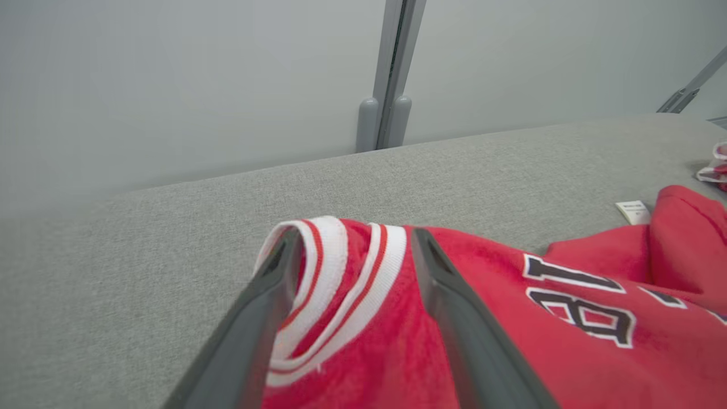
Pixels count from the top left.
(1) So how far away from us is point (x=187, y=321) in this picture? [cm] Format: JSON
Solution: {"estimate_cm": 16.4}
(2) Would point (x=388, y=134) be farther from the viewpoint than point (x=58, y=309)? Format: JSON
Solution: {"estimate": true}
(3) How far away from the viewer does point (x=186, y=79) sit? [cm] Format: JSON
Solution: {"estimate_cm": 42.2}
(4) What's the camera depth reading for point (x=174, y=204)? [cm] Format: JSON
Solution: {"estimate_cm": 22.5}
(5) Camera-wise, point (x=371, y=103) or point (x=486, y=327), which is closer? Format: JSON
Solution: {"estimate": "point (x=486, y=327)"}
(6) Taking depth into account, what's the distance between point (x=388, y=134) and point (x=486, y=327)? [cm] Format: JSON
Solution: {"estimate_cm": 60.7}
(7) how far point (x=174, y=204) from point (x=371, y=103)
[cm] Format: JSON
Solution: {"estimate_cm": 43.6}
